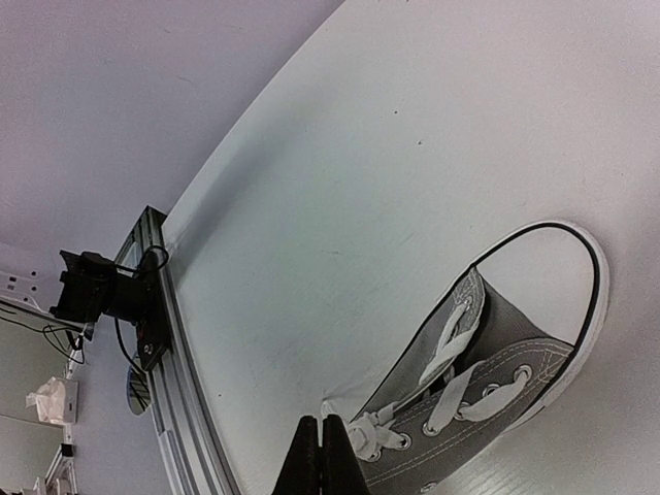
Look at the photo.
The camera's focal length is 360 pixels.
Operator: Of the surface at (598, 283) and the surface at (324, 109), which is a longer way from the camera? Answer in a sentence.
Robot: The more distant is the surface at (324, 109).
Operator: From the camera's point of view, is the surface at (592, 84) or the surface at (120, 50) farther away? Answer in a sentence.
Robot: It's the surface at (120, 50).
Operator: Would you say the surface at (366, 456) lies more than 80 mm from where the camera is?
Robot: Yep.
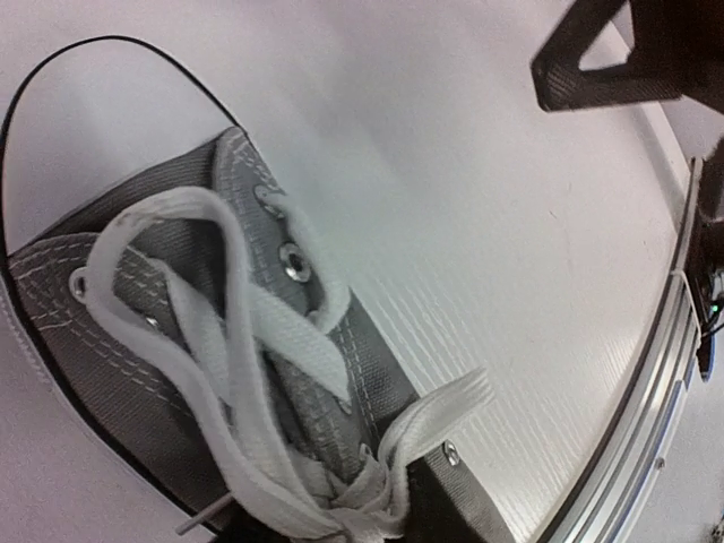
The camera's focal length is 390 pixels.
Operator: Of the surface at (436, 356) and the surface at (619, 55), which is a longer way from the camera? Answer in a sentence.
Robot: The more distant is the surface at (619, 55).
Operator: From the camera's point of view, is the surface at (175, 136) or the surface at (597, 53) farther away? Answer in a sentence.
Robot: It's the surface at (597, 53).
Operator: Would you say the surface at (611, 387) lies more than 120 mm from where the camera is?
Robot: Yep.
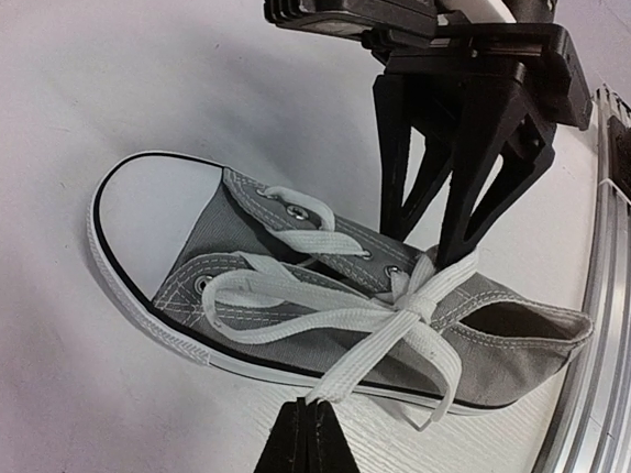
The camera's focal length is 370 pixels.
Operator: Of the surface at (227, 432) and the surface at (455, 13), which is a longer way from the camera? Answer in a sentence.
Robot: The more distant is the surface at (227, 432).
Operator: From the camera's point of view, is the surface at (41, 342) or the surface at (306, 162) farther away? Answer in a sentence.
Robot: It's the surface at (306, 162).
Operator: Would you say the surface at (602, 158) lies more than 200 mm from where the camera is?
Robot: Yep.
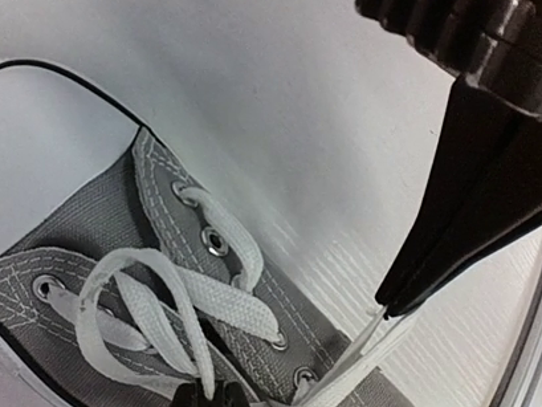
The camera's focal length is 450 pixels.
Operator: Of the surface at (261, 394) and the surface at (214, 151), which is a longer way from the camera? Answer in a sentence.
Robot: The more distant is the surface at (214, 151).
Operator: From the camera's point of view, is the surface at (314, 285) or the surface at (402, 165) farther away? Answer in a sentence.
Robot: It's the surface at (402, 165).
Operator: Would you say the surface at (241, 39) lies more than 90 mm from where the camera is?
Robot: Yep.
